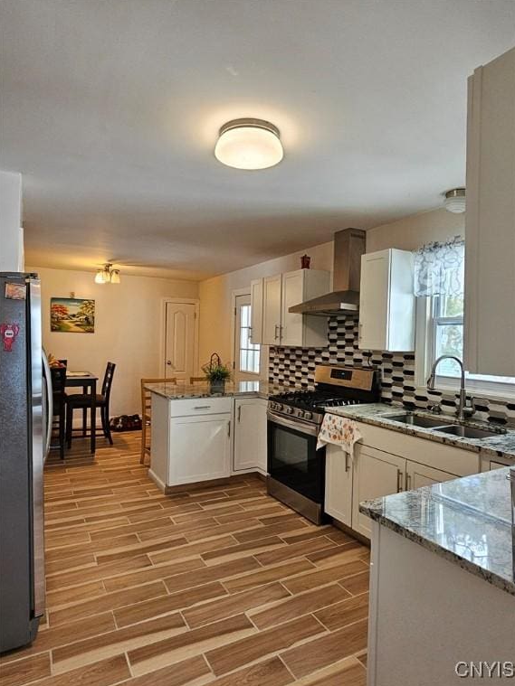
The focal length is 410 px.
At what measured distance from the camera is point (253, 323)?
15.2 feet

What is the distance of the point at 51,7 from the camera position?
1.23 meters

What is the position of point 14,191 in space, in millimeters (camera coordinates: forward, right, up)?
(2492, -1463, 917)

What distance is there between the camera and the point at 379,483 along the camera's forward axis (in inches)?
103

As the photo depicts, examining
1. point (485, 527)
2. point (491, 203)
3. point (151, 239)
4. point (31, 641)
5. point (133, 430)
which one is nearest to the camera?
point (491, 203)

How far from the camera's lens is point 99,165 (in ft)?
7.82

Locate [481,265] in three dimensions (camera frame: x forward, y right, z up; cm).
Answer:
(95, 51, 18)

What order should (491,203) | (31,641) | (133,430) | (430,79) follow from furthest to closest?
(133,430)
(31,641)
(430,79)
(491,203)

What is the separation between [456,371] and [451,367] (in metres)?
0.06

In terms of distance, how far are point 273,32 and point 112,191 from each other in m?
1.82

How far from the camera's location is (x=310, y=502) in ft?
10.5

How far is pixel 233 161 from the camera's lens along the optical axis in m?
1.90

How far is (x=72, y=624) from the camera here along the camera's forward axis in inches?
79.1

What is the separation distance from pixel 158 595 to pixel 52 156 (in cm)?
246

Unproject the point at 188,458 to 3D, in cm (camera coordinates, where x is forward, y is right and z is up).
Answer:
(372, -62, -104)

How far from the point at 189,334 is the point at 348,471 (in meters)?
4.73

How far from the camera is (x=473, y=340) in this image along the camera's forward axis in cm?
97

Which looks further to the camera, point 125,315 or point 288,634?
point 125,315

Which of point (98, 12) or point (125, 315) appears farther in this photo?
point (125, 315)

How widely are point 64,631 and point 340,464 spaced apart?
1884mm

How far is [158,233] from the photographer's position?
394 centimetres

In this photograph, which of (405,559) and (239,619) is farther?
(239,619)

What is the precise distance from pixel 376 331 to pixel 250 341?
2029mm
